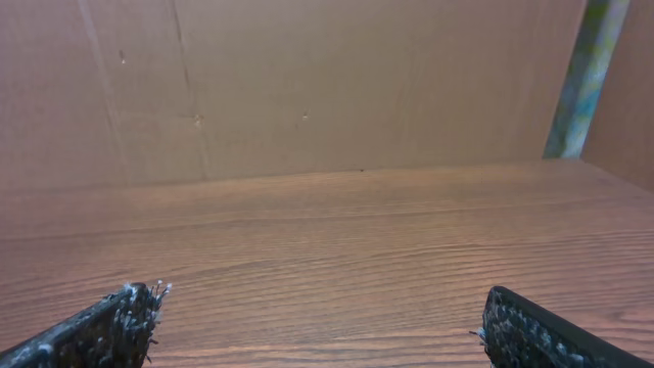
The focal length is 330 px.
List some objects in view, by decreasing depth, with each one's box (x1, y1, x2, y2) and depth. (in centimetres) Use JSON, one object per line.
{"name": "brown cardboard panel", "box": [119, 113, 203, 183], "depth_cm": 60.0}
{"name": "brown cardboard panel", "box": [0, 0, 123, 190], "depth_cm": 57.5}
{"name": "brown cardboard panel", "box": [176, 0, 585, 178], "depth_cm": 57.0}
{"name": "brown cardboard panel", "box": [582, 0, 654, 190], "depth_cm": 56.4}
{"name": "brown cardboard panel", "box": [0, 159, 654, 368], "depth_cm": 38.1}

